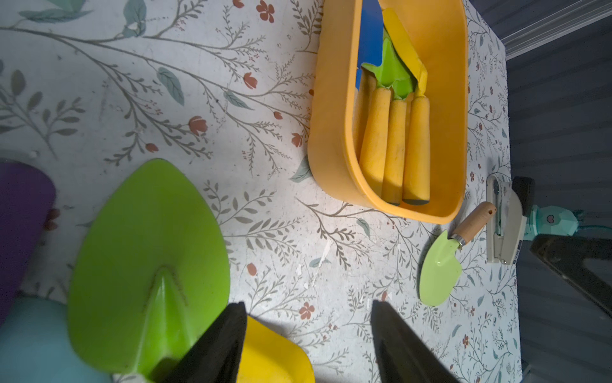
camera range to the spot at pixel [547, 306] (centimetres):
47.8
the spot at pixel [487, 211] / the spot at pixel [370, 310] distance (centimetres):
24.1
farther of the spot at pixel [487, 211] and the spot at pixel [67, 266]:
spot at pixel [487, 211]
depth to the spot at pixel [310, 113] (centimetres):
19.5
